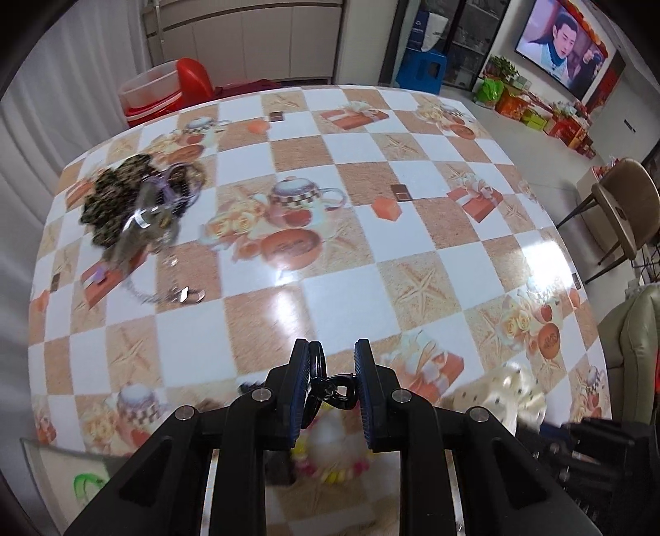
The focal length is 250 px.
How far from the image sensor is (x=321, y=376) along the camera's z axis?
0.119 meters

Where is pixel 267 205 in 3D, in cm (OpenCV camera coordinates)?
(-6.3, -7.3, 23.5)

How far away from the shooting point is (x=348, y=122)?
1.004ft

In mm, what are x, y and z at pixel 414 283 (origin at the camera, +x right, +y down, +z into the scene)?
(73, 2, 218)

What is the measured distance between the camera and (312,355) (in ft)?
0.394

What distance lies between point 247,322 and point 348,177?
181 millimetres

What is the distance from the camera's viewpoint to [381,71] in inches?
48.03

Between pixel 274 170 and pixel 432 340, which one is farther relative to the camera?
pixel 274 170

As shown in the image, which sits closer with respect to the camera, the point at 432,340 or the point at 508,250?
the point at 432,340

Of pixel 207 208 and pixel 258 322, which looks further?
pixel 207 208

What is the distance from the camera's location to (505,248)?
0.249 meters

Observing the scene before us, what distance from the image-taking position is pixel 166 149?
260 millimetres

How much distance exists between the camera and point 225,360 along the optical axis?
0.176 meters

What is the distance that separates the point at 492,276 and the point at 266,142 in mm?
304

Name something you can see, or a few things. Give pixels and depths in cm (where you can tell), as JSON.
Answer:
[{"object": "red-lidded container", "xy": [165, 91]}, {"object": "checkered tablecloth", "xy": [351, 256], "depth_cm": 22.2}, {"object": "leopard scrunchie", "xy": [111, 198]}, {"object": "small black hair clip", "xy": [326, 388], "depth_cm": 11.3}, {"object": "silver chain", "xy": [173, 295]}, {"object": "chair", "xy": [619, 215]}]

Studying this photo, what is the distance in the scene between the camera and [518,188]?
303mm

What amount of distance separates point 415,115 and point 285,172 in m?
0.255

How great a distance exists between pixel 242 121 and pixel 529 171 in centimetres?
197.1
